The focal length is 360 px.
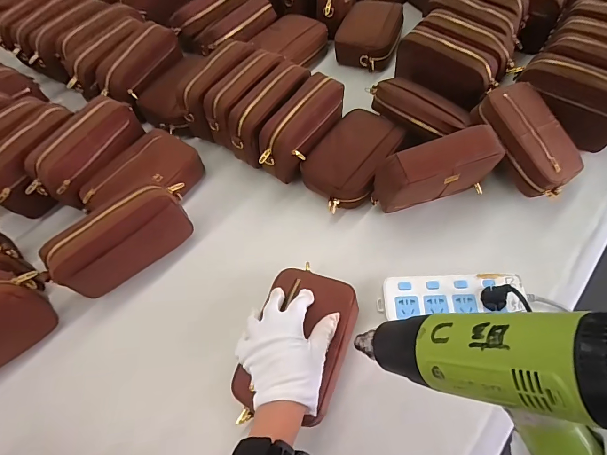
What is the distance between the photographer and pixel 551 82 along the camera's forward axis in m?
0.580

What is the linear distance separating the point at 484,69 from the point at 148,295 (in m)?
0.663

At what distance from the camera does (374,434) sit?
0.458m

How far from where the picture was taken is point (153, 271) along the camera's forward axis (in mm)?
596

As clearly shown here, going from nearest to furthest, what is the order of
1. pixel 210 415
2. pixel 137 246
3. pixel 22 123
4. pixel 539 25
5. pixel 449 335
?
1. pixel 449 335
2. pixel 210 415
3. pixel 137 246
4. pixel 22 123
5. pixel 539 25

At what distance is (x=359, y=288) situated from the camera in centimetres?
56.6

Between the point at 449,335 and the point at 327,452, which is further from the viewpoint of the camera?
the point at 327,452

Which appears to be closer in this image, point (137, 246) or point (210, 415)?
point (210, 415)

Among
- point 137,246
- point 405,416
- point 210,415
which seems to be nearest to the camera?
point 405,416

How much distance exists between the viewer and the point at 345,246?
60.3 cm

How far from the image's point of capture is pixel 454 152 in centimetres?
50.4

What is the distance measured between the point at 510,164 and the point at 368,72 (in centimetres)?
37.8

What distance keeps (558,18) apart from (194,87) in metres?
0.710

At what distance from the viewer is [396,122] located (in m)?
0.645

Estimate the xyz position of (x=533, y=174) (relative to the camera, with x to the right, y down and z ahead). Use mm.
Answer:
(359, -83, 536)

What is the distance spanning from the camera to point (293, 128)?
0.580 metres

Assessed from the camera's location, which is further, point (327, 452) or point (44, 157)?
point (44, 157)

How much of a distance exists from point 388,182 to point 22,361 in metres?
0.597

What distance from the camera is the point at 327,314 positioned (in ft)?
1.553

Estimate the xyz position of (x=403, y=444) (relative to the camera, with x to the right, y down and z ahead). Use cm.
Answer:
(12.7, 27.3, 44.3)

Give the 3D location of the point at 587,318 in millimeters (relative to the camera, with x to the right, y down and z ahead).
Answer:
(180, 58, 215)

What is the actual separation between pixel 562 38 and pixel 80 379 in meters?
0.944

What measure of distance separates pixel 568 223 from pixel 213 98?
621mm
